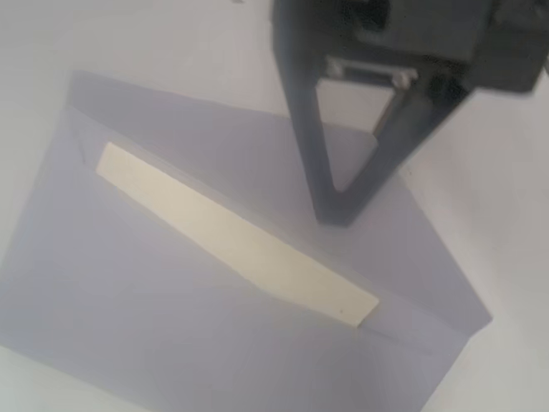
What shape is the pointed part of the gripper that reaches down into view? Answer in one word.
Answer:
Triangular
Judging by depth only, is point x=301, y=347 nearer to the viewer than the envelope @ x=184, y=356? Answer in JSON.
Answer:
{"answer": false}
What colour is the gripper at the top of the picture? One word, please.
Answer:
Black
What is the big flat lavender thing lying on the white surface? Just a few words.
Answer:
A paper envelope
